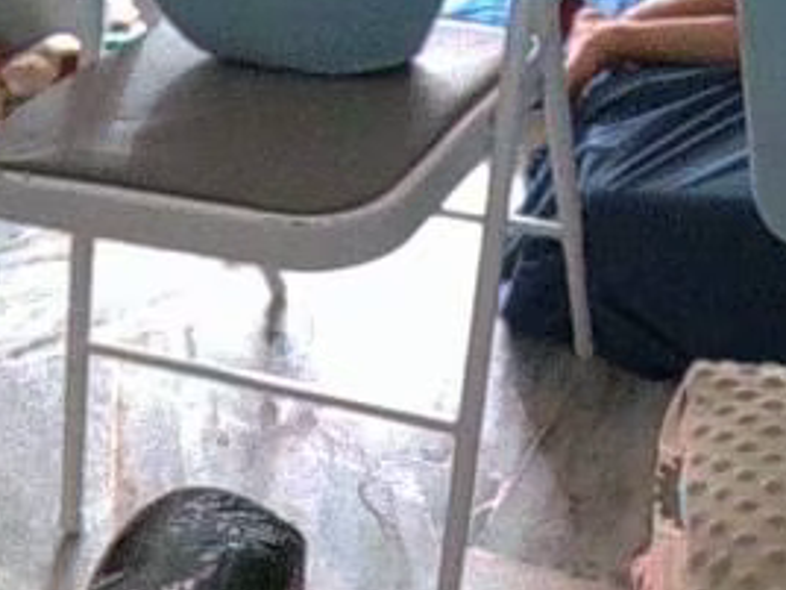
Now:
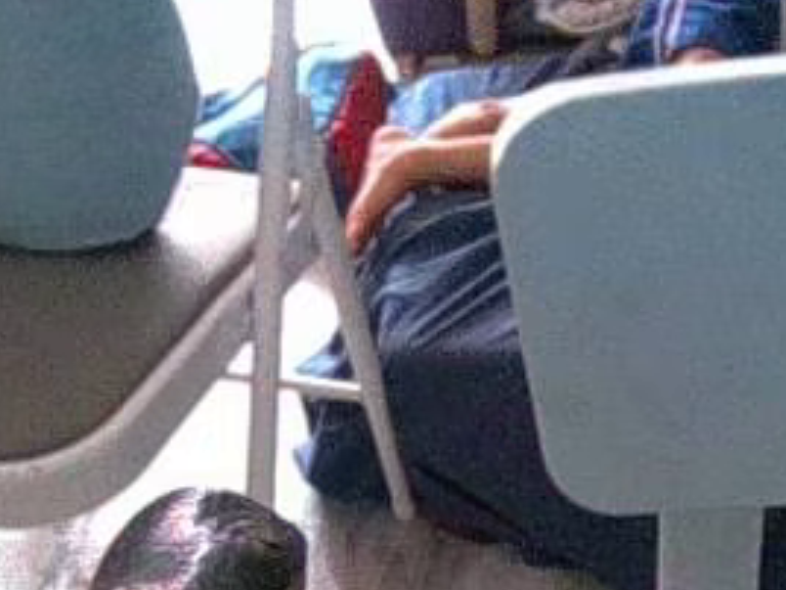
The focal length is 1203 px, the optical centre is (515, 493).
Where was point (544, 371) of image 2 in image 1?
[765, 122]
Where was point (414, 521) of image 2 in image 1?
[592, 358]
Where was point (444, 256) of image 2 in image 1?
[637, 118]
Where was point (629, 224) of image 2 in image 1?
out of view
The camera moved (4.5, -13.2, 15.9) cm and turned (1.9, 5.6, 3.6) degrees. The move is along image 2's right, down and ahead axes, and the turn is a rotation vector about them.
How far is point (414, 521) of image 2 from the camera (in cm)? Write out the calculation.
Same point in image 1: (592, 358)
Lens distortion: small
Corrected for the turn = (592, 358) rotated by (-1.9, -5.6, -3.6) degrees = (467, 398)
Disparity in y = 398 - 521 = -123 px
Pixels from centre = 398 - 493 = -95 px
Depth = (focal length × move down - pixels from centre × move ahead) / disparity = (1203 × (-13.2) - (-95) × 15.9) / (-123) = (-15879.6 - (-1510.5)) / (-123) = -14369.1 / (-123) = 116.8 cm
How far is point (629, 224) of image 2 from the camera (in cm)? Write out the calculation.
Same point in image 1: out of view, so can't triangulate
Depth ≈ 45.9 cm
